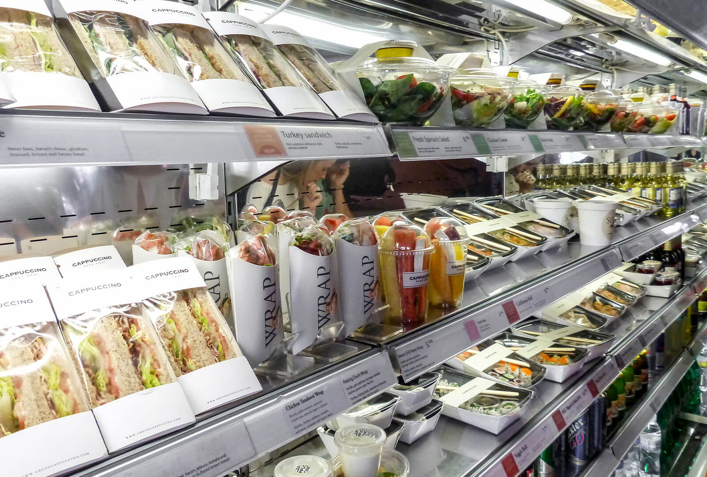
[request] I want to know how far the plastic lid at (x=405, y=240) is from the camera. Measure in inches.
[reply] About 47.6 in from the camera.
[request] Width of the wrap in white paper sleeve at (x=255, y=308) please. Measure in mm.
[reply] Probably around 59 mm.
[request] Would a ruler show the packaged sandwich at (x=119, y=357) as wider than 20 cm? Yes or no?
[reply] no
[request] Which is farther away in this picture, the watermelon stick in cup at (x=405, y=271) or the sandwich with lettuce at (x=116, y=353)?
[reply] I think the watermelon stick in cup.
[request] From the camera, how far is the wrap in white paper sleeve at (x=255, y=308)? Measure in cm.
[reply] Maybe 101.3 cm.
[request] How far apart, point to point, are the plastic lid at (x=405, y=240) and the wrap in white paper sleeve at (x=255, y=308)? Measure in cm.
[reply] My estimate is 29.2 cm.
